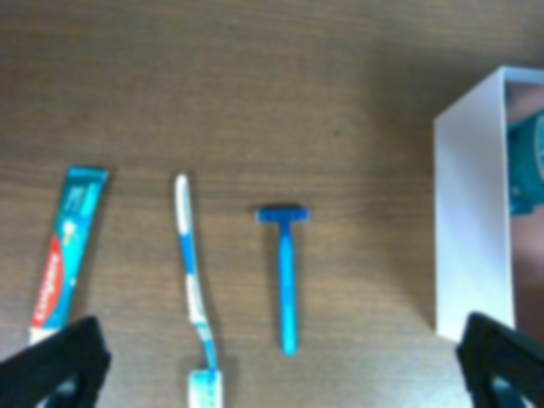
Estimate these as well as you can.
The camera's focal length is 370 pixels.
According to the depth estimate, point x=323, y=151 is 32 centimeters from the camera.
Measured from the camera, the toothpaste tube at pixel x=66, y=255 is 28 centimeters away.
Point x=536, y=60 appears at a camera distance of 35 centimeters.
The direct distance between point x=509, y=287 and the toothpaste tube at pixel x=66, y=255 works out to 30 centimeters.
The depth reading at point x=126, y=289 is 29 centimeters.
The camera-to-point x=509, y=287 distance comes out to 21 centimeters.
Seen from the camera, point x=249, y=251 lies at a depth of 30 centimeters.
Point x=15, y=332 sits 28 centimeters from the camera.
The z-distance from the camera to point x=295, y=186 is 31 centimeters.
